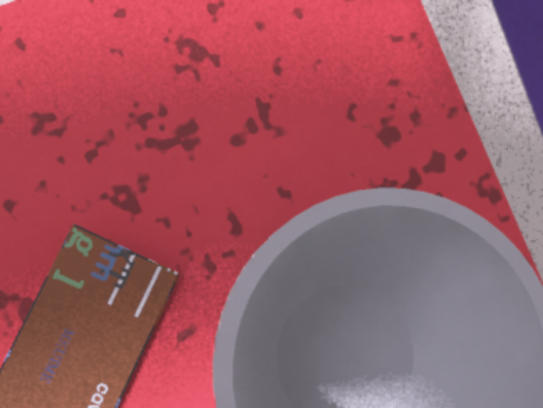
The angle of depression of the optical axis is 74 degrees.
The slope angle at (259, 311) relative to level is 53 degrees.
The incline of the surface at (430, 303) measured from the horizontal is 48 degrees.
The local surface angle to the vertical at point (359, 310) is 90 degrees.
